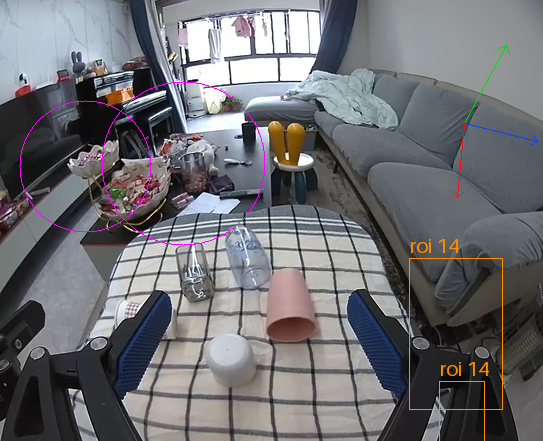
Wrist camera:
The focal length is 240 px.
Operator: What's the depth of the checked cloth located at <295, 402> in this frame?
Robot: approx. 27 centimetres
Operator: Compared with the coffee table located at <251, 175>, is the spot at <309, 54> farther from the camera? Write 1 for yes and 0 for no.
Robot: 1
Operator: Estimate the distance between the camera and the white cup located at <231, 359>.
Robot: approx. 27 centimetres
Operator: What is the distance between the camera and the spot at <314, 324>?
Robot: approx. 32 centimetres
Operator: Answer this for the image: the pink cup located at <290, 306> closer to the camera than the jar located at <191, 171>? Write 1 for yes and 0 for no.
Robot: 1
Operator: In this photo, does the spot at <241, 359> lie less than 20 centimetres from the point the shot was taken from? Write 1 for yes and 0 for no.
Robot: 0
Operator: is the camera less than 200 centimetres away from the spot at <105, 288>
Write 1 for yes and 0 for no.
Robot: 1
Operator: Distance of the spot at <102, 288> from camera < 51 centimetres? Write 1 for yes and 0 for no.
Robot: 0
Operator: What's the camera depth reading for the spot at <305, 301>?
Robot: approx. 35 centimetres
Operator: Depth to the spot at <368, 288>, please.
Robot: approx. 43 centimetres
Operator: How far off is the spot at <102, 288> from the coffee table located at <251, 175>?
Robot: approx. 97 centimetres
